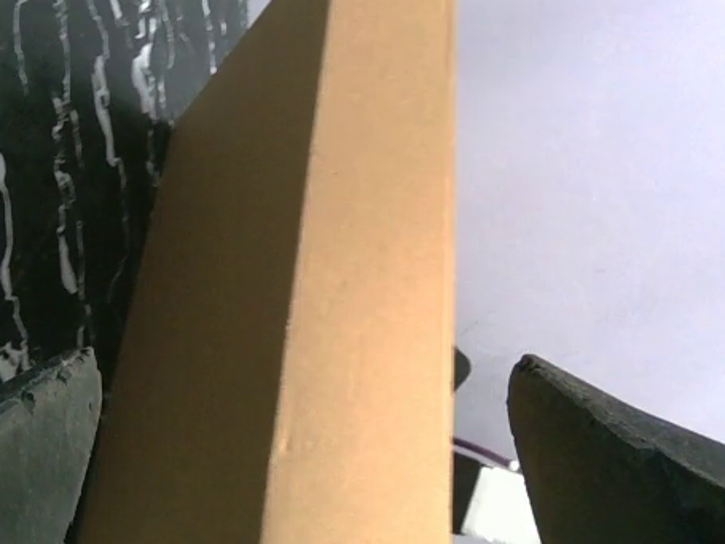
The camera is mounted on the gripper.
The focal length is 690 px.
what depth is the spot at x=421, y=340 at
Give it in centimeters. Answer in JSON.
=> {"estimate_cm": 21.9}
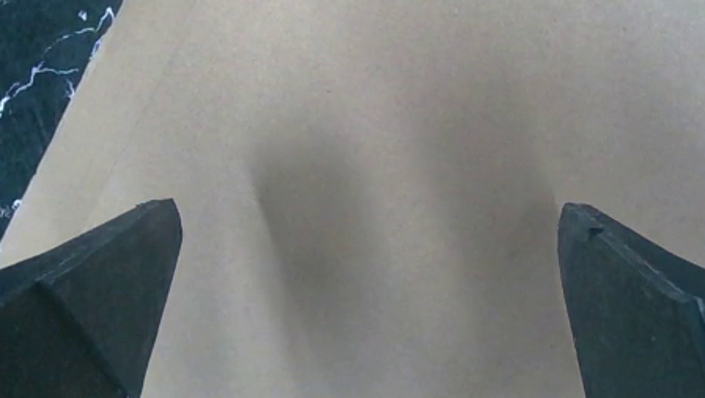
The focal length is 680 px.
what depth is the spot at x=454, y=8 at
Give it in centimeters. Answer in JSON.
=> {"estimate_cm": 15.9}
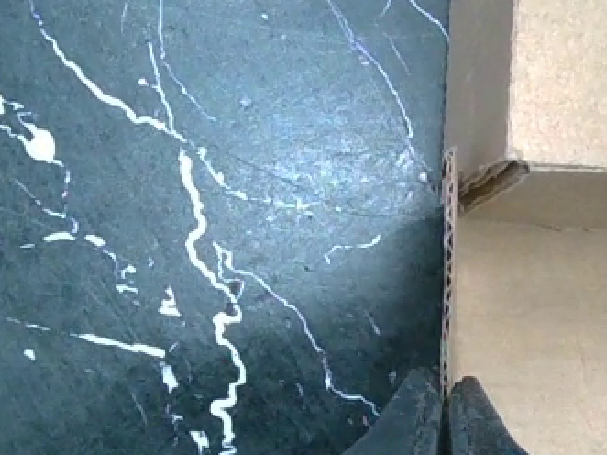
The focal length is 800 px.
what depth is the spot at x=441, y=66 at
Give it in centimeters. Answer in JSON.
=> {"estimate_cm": 17.9}
